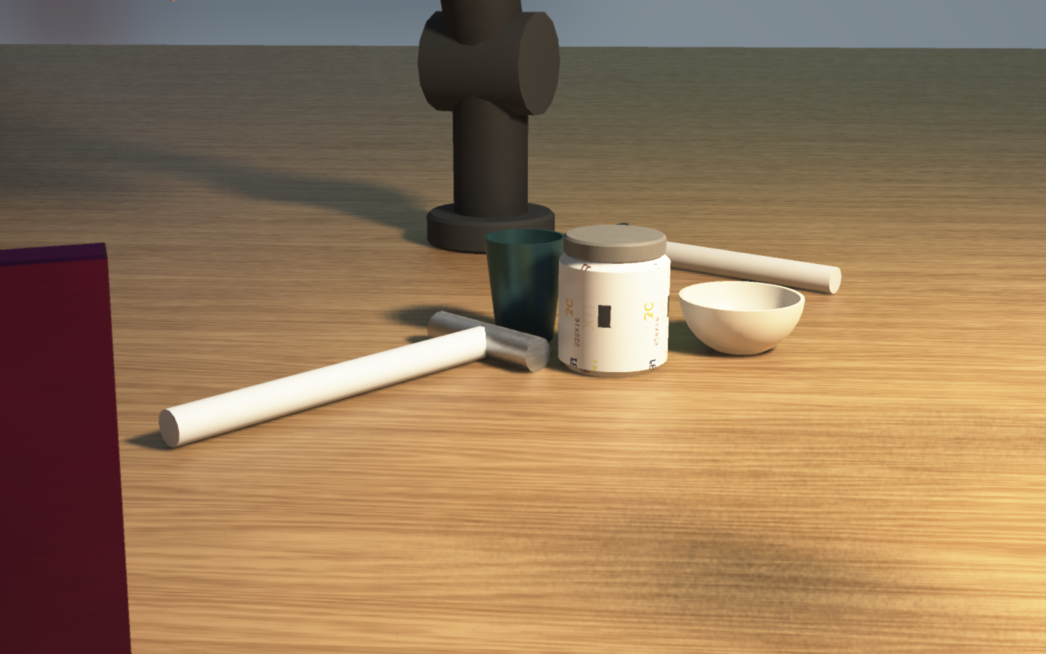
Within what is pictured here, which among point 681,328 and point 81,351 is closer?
point 81,351

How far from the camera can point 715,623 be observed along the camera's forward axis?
582 millimetres

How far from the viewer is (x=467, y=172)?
136.5 centimetres

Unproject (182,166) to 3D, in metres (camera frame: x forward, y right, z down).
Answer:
(1.981, -0.534, -0.252)

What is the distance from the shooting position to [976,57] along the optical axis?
15.330 feet

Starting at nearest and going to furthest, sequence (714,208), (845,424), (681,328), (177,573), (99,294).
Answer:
(99,294)
(177,573)
(845,424)
(681,328)
(714,208)

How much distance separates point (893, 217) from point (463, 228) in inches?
22.22

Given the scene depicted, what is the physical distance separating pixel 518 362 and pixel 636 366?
8.9 centimetres

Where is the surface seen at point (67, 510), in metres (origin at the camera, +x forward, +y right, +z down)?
(0.466, -0.168, 0.068)

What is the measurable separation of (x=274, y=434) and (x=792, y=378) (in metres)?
0.38

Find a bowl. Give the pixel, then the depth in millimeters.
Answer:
(740, 324), 962 millimeters

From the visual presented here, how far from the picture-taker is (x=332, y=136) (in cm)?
235.9

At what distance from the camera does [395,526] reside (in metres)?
0.69

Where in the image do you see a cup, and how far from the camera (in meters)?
[525,279], 0.999 meters

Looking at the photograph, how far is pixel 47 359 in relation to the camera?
16.31 inches

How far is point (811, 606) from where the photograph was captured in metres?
0.60

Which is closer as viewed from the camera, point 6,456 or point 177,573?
point 6,456

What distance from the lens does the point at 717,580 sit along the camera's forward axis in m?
0.62

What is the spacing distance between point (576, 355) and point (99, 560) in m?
0.50
